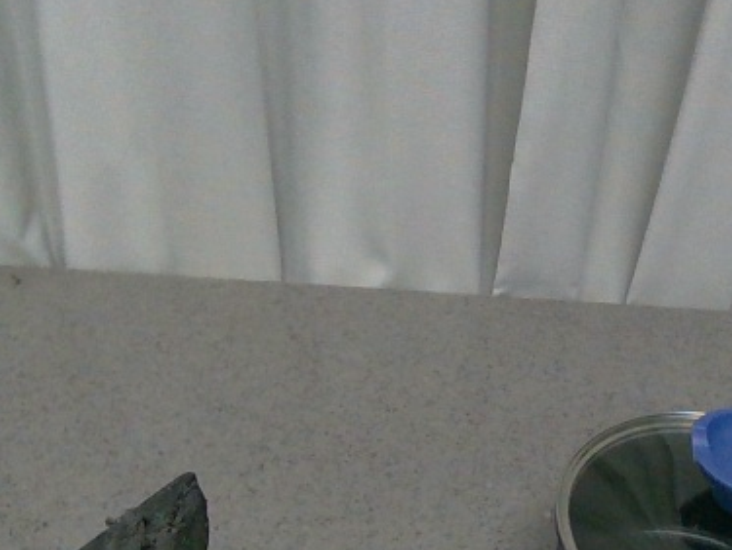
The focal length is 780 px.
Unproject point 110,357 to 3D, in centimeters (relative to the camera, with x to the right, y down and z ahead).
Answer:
(-19.9, 6.7, 63.4)

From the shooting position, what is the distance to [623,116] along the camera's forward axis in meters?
0.638

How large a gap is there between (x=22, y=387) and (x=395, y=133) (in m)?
0.348

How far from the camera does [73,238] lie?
2.485 ft

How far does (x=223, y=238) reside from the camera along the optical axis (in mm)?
733

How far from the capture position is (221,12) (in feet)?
2.104

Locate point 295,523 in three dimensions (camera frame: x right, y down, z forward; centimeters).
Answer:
(-4.3, 15.1, 46.7)

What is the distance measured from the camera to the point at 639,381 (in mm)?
601

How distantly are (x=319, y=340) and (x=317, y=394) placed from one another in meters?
0.076

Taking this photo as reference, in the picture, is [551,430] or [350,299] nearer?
[551,430]

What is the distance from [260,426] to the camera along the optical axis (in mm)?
555

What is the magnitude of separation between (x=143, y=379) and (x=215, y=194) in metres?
0.187

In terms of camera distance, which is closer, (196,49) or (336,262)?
(196,49)

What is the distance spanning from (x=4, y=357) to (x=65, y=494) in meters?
0.181

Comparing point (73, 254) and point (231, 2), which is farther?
point (73, 254)

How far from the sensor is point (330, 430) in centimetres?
54.9

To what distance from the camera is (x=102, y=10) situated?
0.655 metres

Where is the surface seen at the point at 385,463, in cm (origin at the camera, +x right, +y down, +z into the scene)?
(1.3, 12.7, 51.6)

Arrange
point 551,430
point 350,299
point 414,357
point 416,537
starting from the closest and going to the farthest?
1. point 416,537
2. point 551,430
3. point 414,357
4. point 350,299

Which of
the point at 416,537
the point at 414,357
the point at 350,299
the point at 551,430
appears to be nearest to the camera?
the point at 416,537

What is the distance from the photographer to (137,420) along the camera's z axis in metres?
0.563

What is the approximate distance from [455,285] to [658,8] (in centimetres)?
28.4

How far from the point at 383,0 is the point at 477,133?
0.123 m
